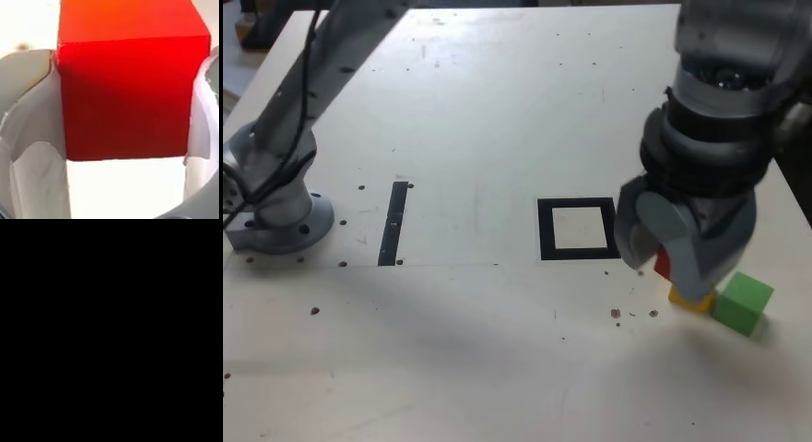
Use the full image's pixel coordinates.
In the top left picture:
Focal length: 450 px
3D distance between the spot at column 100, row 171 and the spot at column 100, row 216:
4 centimeters
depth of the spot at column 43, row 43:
24 centimeters
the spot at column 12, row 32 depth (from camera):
24 centimeters
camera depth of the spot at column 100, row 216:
31 centimeters
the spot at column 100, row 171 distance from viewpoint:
29 centimeters
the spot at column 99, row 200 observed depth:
30 centimeters
